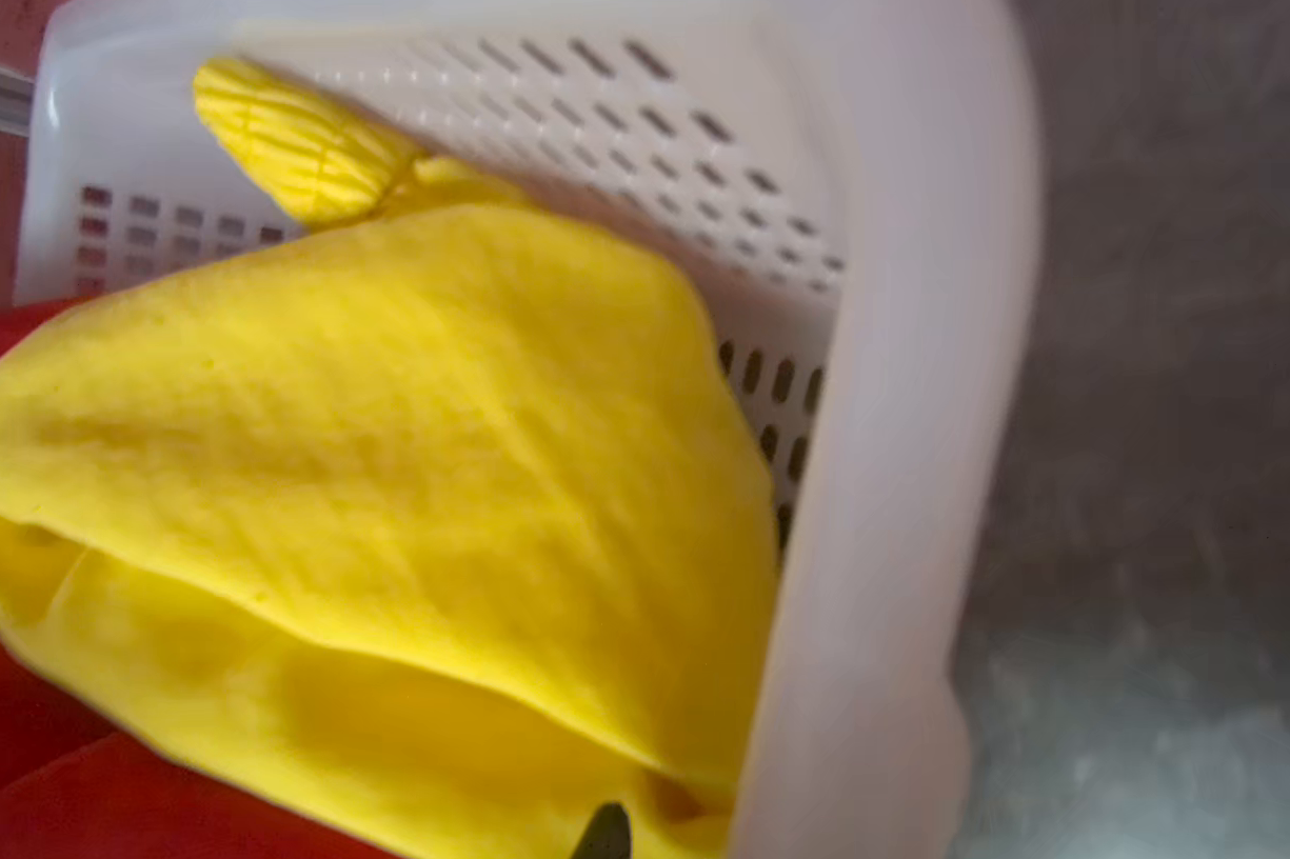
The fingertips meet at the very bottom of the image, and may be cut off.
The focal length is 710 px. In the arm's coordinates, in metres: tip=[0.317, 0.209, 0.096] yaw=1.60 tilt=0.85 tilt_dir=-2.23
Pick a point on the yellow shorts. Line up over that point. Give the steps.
Yellow shorts: pixel (385, 457)
Where the gripper would land: (941, 697)
Error right in the image ≈ -0.063 m
Error up in the image ≈ 0.050 m
Image right, in the arm's axes = (cos(yaw), sin(yaw)) = (cos(1.60), sin(1.60)) = (-0.029, 1.000)
Image up, in the arm's axes = (-sin(yaw), cos(yaw)) = (-1.000, -0.029)
Move = error right × image right + error up × image up = -0.063 × (-0.029, 1.000) + 0.050 × (-1.000, -0.029) = (-0.048, -0.064) m
Goal = tip + move = (0.317, 0.209) + (-0.048, -0.064) = (0.269, 0.145) m
Length of the move = √((-0.048)² + (-0.064)²) = 0.080 m
Lined up before moving (within 0.02 m)? 0.080 ≥ 0.02, so no
